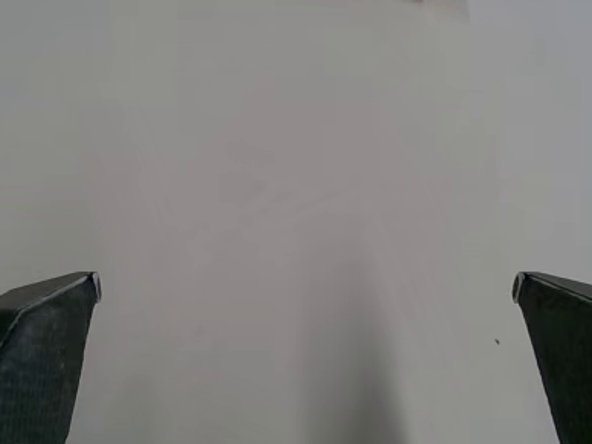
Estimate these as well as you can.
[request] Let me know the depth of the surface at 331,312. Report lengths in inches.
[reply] 5.4in from the camera.
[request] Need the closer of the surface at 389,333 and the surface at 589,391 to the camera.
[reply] The surface at 589,391 is nearer the lens.
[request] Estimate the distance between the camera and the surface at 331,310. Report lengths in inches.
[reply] I'd estimate 5.5in.
